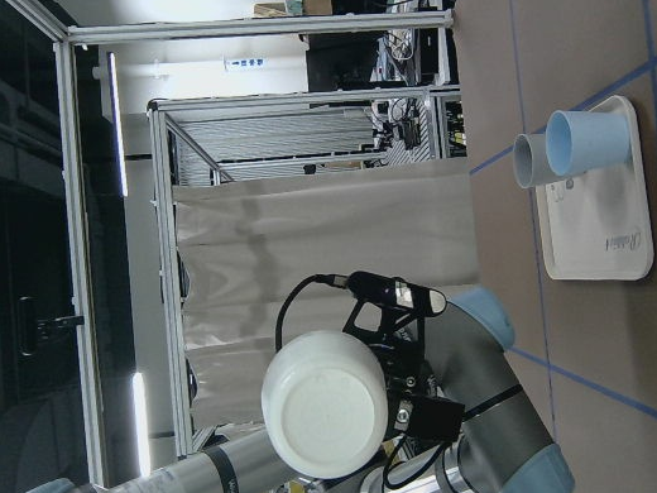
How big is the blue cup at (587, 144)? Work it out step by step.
True span ≈ 9.6 cm
Opposite edges: (546, 144), (629, 144)
Apparent span = 629 - 546 = 83 px
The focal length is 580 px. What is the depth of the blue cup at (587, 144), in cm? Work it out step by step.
Distance from the camera = focal length · true span / apparent span = 580 · 9.6 / 83 = 67.1 cm
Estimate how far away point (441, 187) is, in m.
2.010
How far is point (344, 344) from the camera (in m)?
0.363
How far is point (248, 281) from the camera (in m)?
1.967
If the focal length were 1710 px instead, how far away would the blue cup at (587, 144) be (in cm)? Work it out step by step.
Distance from the camera = focal length · true span / apparent span = 1710 · 9.6 / 83 = 197.8 cm
